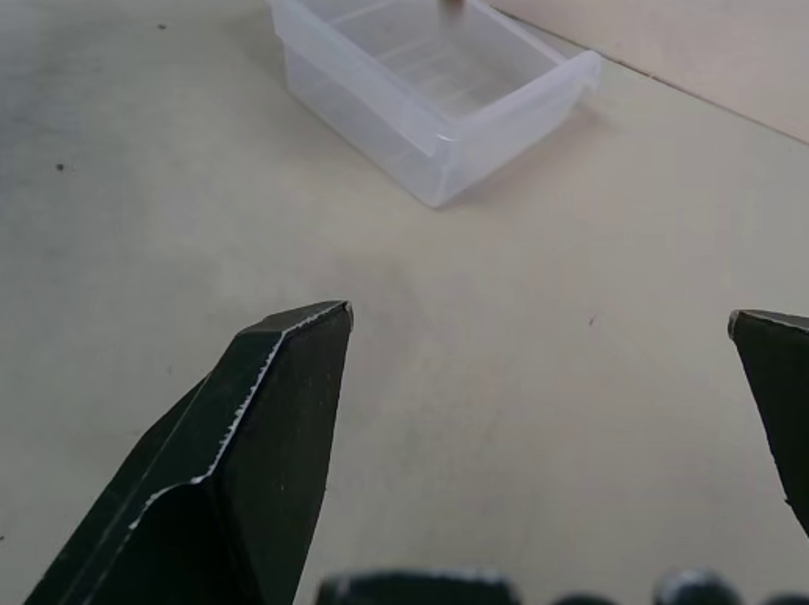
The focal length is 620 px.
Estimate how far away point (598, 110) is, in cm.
30.1
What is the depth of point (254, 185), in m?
0.225
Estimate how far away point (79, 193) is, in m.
0.206
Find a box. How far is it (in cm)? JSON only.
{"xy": [431, 77], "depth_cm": 27.6}
